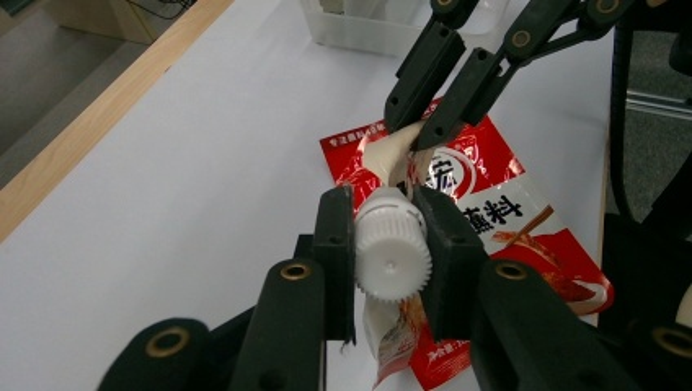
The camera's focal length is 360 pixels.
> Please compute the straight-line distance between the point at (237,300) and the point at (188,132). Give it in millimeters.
I'd say 203 millimeters.
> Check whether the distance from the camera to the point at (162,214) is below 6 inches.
no
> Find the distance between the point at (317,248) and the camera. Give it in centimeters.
The depth is 7.7 centimeters.
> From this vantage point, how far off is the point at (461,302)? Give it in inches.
The depth is 3.0 inches.
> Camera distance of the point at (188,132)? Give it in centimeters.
Maybe 38.6 centimeters.
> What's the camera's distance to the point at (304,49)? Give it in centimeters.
The point at (304,49) sits about 44.1 centimeters away.
